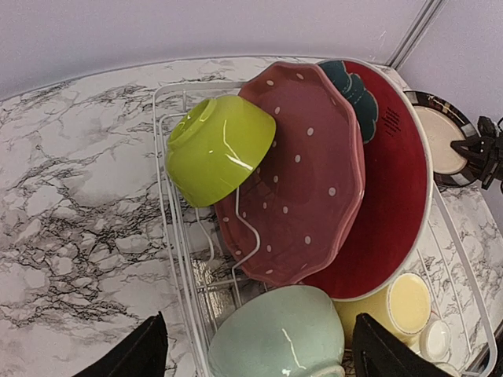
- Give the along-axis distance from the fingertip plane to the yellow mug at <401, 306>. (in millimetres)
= 62
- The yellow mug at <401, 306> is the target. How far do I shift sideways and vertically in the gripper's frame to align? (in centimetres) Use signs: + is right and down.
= (11.4, 6.9)
